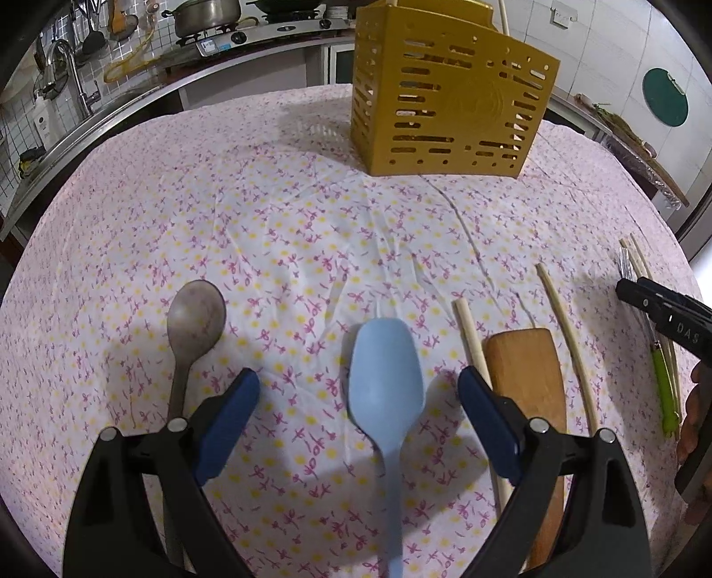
The depth of the surface at <336, 152> is 20.5 cm.
Looking through the camera, the surface at <203, 264> is about 14.2 cm away.
In this image, the depth of the surface at <467, 130> is roughly 16.9 cm.
The straight-line distance between the surface at <203, 264> and the surface at <239, 165> is 10.1 cm.
